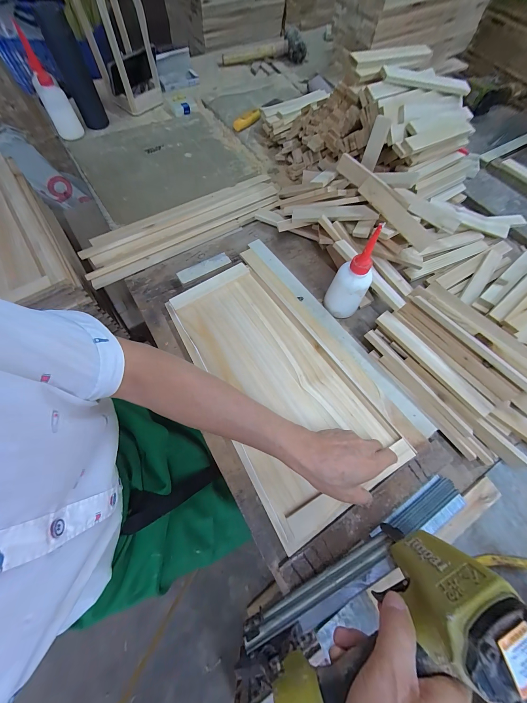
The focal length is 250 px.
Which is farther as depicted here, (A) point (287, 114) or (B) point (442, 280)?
(A) point (287, 114)

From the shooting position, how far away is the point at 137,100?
0.796 m

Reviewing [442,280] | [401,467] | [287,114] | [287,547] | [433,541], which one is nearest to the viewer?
[433,541]

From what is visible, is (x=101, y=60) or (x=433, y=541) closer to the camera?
(x=433, y=541)

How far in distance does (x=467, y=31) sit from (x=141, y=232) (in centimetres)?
122.3

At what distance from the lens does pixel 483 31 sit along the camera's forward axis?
0.943 m

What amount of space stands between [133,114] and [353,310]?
899 millimetres

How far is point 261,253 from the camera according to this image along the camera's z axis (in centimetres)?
50.0

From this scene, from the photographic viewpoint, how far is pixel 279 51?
2.767 feet

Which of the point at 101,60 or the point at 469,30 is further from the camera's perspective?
the point at 469,30

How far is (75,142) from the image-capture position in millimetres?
720

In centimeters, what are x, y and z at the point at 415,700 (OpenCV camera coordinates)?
(9.4, 21.6, 15.6)

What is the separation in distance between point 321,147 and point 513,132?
0.579 meters

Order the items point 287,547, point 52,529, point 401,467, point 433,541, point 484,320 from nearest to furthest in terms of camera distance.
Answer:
point 52,529, point 433,541, point 287,547, point 401,467, point 484,320

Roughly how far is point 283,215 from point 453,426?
19.40 inches

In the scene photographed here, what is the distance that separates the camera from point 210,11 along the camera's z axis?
1.142 meters

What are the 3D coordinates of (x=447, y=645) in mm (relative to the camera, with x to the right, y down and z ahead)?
(128, 205, 176)

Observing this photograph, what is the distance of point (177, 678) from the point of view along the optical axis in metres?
0.748

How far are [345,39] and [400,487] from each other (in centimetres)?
119.8

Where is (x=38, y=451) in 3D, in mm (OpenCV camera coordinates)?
(-157, 69, 176)

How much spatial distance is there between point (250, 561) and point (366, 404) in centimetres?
80.0

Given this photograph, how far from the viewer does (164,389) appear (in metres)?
0.267

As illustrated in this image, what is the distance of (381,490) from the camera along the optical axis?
13.52 inches
